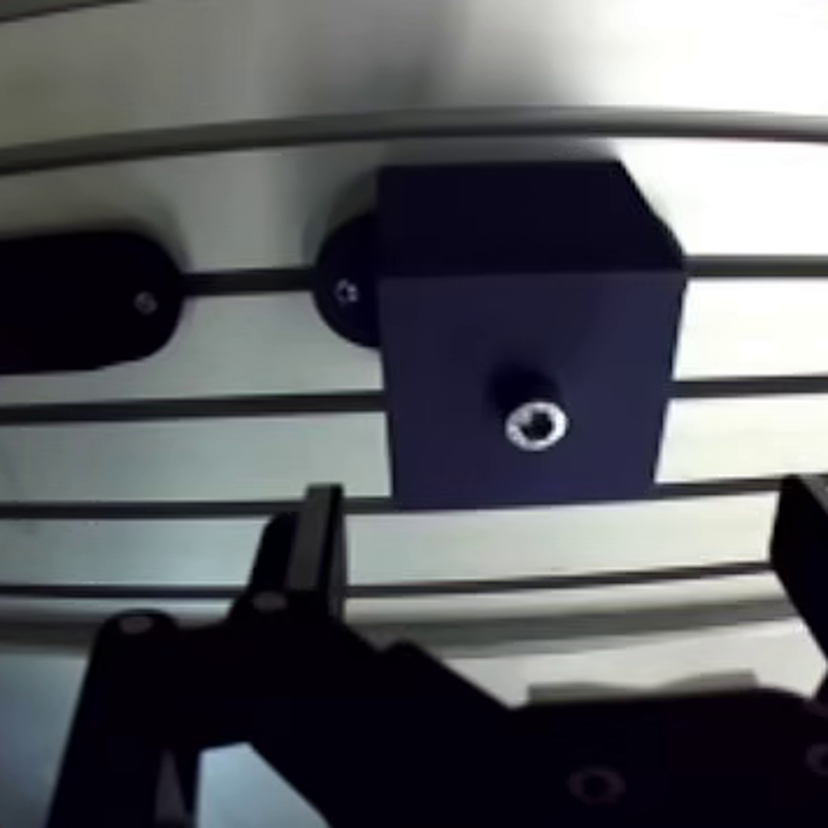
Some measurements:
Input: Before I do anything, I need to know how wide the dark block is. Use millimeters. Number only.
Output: 74
